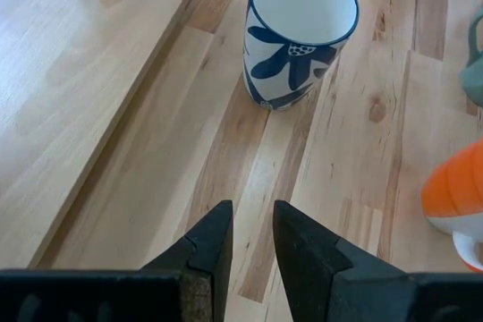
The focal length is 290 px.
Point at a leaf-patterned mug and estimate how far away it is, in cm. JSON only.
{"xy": [298, 31], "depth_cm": 20.3}
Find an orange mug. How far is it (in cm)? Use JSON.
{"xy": [467, 193], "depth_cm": 21.6}
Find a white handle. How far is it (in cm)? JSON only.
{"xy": [465, 244], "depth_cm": 23.1}
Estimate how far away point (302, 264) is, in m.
0.074
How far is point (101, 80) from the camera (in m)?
0.246
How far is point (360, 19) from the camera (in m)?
0.357
